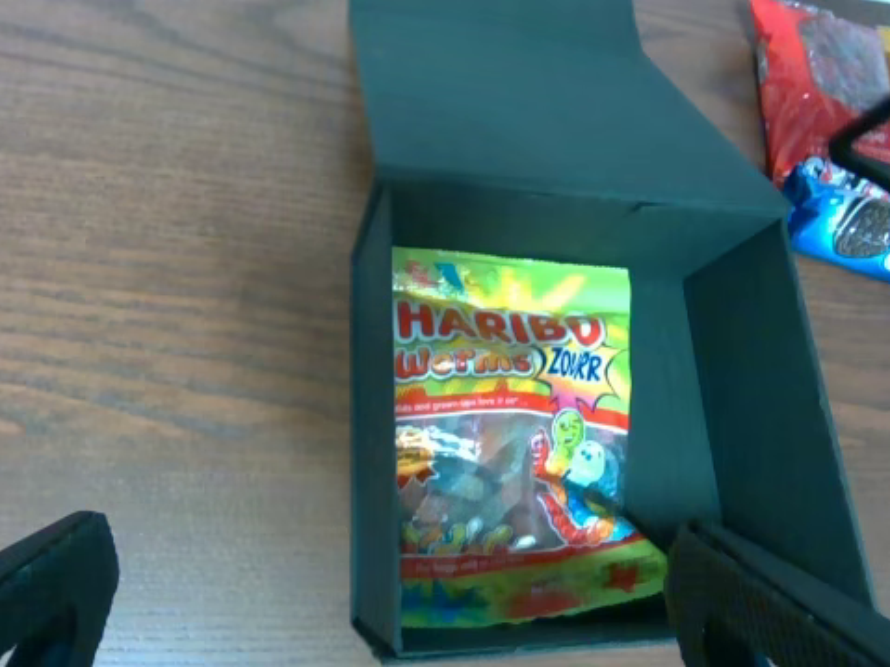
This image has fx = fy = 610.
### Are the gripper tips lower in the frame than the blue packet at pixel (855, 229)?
Yes

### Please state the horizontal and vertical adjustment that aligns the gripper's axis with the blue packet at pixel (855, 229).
0.270 metres right; 0.025 metres down

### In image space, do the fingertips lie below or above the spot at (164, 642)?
Above

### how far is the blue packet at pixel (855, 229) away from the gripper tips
About 0.380 metres

